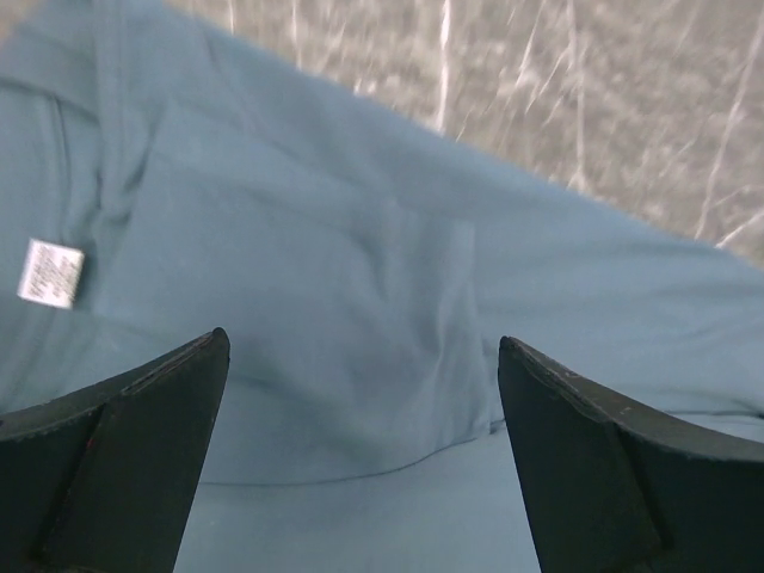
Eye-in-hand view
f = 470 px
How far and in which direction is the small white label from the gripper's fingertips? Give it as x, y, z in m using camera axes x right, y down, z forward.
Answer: [-0.134, -0.028, 0.049]
